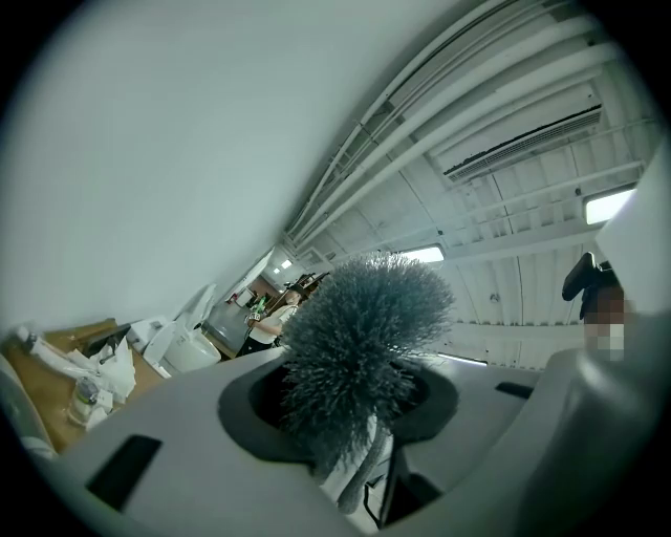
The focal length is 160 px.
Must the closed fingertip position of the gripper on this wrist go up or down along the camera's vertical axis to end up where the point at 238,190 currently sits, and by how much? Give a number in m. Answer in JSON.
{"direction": "up", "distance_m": 0.493}

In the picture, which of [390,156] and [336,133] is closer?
[336,133]

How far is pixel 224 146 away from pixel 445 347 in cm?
476.6

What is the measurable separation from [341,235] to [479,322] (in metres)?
2.801

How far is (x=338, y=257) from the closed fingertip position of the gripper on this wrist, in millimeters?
2948

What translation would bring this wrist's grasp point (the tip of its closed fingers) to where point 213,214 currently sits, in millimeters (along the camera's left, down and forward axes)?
(693, -354, 615)

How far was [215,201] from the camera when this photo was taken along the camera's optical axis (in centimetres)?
65.7

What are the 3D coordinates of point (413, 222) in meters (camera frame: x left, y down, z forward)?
(-0.866, -0.518, 1.654)

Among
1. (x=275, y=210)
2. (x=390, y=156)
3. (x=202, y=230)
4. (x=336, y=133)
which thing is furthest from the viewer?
(x=275, y=210)

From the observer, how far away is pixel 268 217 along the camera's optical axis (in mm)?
1606

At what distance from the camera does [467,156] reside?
29.66 inches

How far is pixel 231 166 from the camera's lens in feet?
1.798

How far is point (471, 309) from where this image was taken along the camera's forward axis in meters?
1.992

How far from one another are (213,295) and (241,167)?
1470 mm

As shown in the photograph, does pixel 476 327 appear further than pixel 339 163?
Yes

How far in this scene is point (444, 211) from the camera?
1.340 m

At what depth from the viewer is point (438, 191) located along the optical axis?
1.235m

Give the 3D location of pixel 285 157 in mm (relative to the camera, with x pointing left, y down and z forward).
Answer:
(322, -698, 854)

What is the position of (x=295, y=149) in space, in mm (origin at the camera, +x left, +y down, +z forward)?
(262, -750, 843)

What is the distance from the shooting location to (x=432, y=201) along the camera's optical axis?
135.2cm

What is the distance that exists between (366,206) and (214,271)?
1.892 meters

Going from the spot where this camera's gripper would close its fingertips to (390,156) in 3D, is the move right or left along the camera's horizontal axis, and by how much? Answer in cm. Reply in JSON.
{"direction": "right", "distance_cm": 48.7}

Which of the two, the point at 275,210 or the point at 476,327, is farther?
the point at 476,327

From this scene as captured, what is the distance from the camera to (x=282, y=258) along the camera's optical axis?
3.725m

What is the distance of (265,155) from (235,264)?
172.0cm

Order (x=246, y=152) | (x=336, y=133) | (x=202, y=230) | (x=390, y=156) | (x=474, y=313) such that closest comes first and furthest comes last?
(x=246, y=152), (x=202, y=230), (x=336, y=133), (x=390, y=156), (x=474, y=313)

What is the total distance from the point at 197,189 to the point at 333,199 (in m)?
1.329
